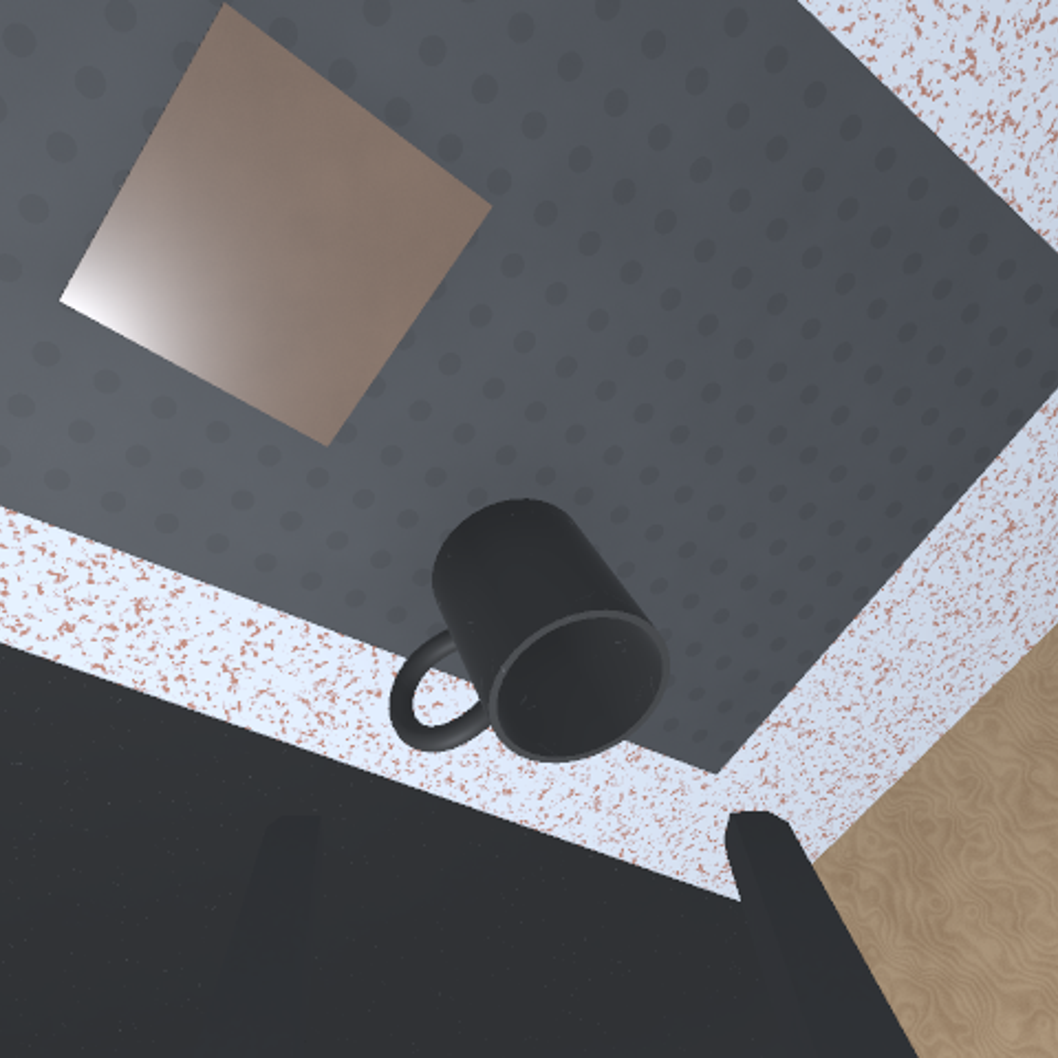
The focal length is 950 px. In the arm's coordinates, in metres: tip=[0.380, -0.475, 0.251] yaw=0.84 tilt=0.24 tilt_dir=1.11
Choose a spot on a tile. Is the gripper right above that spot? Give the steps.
Tile: pixel (272, 234)
Where the gripper would land: (276, 249)
Gap right in the image ≈ -0.001 m
Gap up in the image ≈ 0.004 m
Image right, in the arm's axes = (cos(yaw), sin(yaw)) = (cos(0.84), sin(0.84)) = (0.667, 0.745)
Image up, in the arm's axes = (-sin(yaw), cos(yaw)) = (-0.745, 0.667)
Move = gap right × image right + gap up × image up = -0.001 × (0.667, 0.745) + 0.004 × (-0.745, 0.667) = (-0.004, 0.002) m
Target = tip + move = (0.380, -0.475) + (-0.004, 0.002) = (0.376, -0.473) m
Distance to move = √((-0.004)² + 0.002²) = 0.004 m
Lined up (within 0.02 m)? 0.004 < 0.02, so yes
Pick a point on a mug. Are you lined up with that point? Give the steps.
Mug: pixel (508, 605)
Where the gripper would land: (276, 249)
Gap right in the image ≈ 0.067 m
Gap up in the image ≈ -0.118 m
Image right, in the arm's axes = (cos(yaw), sin(yaw)) = (cos(0.84), sin(0.84)) = (0.667, 0.745)
Image up, in the arm's axes = (-sin(yaw), cos(yaw)) = (-0.745, 0.667)
Move = gap right × image right + gap up × image up = 0.067 × (0.667, 0.745) + (-0.118) × (-0.745, 0.667) = (0.133, -0.029) m
Target = tip + move = (0.380, -0.475) + (0.133, -0.029) = (0.513, -0.504) m
Distance to move = √(0.133² + (-0.029)²) = 0.136 m
Lined up (within 0.02 m)? 0.136 ≥ 0.02, so no
